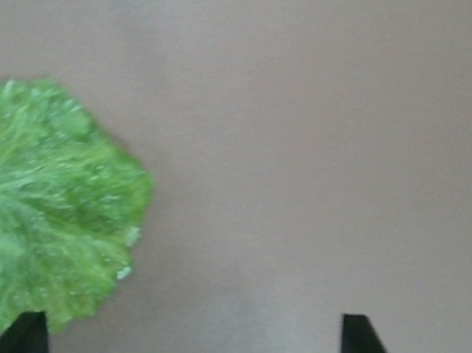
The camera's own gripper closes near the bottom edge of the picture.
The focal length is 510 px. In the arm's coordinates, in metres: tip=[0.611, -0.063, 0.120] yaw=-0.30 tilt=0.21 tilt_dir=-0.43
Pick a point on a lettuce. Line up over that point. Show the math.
Lettuce: at (39, 204)
Going straight down, the gripper lands at: (161, 236)
Offset right in the picture ~ -0.062 m
Offset up in the picture ~ 0.026 m
Picture right, in the arm's axes = (cos(yaw), sin(yaw)) = (cos(-0.30), sin(-0.30)) = (0.955, -0.296)
Picture up, in the arm's axes = (-sin(yaw), cos(yaw)) = (0.296, 0.955)
Move = offset right * picture right + offset up * picture up = -0.062 * (0.955, -0.296) + 0.026 * (0.296, 0.955) = (-0.052, 0.043) m
Goal = tip + move = (0.611, -0.063) + (-0.052, 0.043) = (0.559, -0.020) m
Length of the move = sqrt((-0.052)**2 + 0.043**2) = 0.067 m
Lined up already (within 0.02 m)? 0.067 >= 0.02, so no
